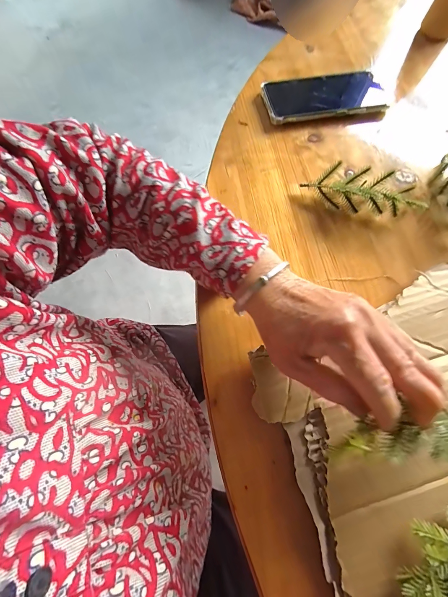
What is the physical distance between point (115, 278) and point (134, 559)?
1.00 meters

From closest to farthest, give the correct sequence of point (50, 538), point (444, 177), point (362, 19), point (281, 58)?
1. point (50, 538)
2. point (444, 177)
3. point (281, 58)
4. point (362, 19)

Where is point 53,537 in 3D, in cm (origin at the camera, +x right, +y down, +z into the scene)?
(-9.1, 12.7, 14.5)

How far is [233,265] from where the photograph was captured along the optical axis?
21.0cm

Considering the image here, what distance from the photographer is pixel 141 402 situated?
9.33 inches

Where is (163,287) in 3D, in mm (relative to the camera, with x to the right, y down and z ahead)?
(-236, -42, 1072)

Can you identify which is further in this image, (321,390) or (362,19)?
(362,19)

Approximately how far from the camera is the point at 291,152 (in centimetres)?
35.8

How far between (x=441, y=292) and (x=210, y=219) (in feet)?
0.78

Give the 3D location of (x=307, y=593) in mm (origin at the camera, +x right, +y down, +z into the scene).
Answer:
(59, 210, 194)

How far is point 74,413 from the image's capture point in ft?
0.59

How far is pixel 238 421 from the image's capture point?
23.5 centimetres

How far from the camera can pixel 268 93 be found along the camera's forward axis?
1.260 ft

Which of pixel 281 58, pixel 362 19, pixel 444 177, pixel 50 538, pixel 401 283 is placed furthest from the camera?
pixel 362 19

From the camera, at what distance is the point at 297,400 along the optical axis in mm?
226

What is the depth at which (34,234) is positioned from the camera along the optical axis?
0.608 ft

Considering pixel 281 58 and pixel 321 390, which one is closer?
pixel 321 390

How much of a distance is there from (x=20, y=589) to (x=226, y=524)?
407 millimetres

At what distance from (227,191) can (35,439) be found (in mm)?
294

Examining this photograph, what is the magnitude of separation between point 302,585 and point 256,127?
0.47 meters

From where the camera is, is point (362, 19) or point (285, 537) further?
point (362, 19)

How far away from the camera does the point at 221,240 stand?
8.54 inches
